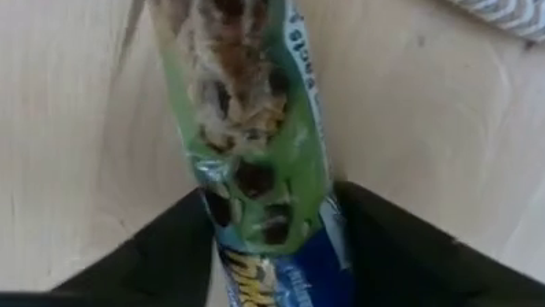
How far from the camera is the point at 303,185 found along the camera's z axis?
84 mm

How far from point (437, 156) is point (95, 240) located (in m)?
0.085

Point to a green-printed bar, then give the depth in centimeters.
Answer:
(243,107), 7.7 centimeters

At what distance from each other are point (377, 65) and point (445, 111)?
0.79 inches

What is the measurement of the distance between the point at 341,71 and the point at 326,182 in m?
0.028

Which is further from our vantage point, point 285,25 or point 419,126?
point 419,126

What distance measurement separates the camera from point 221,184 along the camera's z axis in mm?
82

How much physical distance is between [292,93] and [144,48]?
0.123 feet

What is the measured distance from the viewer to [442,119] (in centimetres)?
10.8

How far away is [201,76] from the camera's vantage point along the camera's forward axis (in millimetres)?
75

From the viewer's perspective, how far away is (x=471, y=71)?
4.13 inches

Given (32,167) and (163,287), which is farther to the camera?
(32,167)

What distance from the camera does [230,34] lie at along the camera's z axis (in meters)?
0.073

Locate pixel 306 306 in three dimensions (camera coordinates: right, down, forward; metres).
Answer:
(0.006, 0.030, 0.092)

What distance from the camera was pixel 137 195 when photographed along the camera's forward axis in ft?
0.340

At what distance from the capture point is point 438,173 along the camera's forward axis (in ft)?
0.365

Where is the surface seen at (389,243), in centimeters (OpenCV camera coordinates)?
(1.9, 1.5, 7.8)
